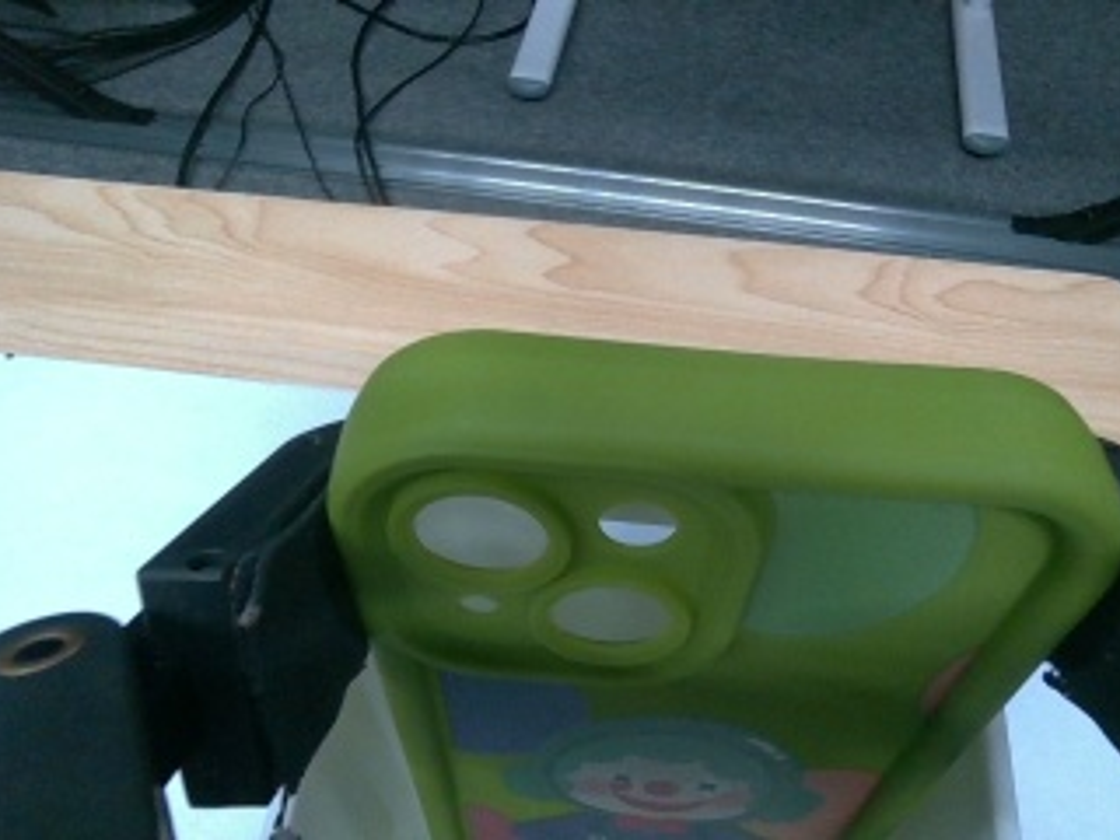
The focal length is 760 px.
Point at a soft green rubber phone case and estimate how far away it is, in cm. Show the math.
Location: (726, 568)
Endpoints: (355, 586), (1104, 586)
Size in pixels = 1104 - 355 = 749 px
Real size: about 7.3 cm
Distance from the camera = focal length * real size / size in pixels = 760 * 7.3 / 749 = 7.4 cm
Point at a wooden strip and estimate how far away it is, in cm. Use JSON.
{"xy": [253, 288], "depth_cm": 28.6}
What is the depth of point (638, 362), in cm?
6.9
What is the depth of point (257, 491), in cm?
7.6
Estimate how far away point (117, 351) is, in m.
0.272
